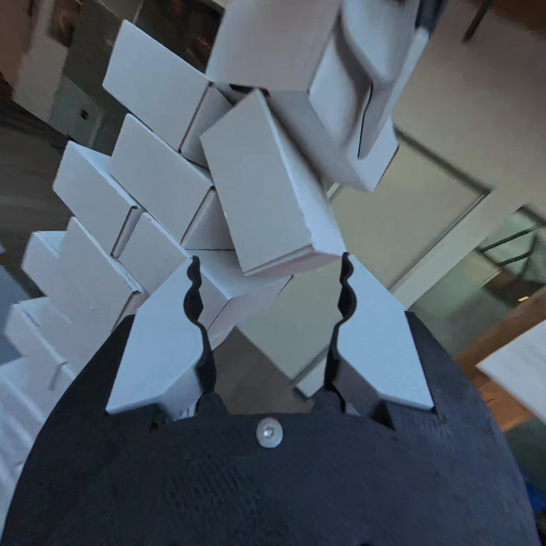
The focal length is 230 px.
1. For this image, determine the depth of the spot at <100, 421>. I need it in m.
0.056 m
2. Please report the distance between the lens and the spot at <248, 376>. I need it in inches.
84.4 in
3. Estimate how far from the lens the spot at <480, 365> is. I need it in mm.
691 mm
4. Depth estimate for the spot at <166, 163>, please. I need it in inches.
6.9 in
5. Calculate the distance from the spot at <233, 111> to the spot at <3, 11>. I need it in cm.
740.0 cm
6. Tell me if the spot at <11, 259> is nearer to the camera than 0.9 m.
No
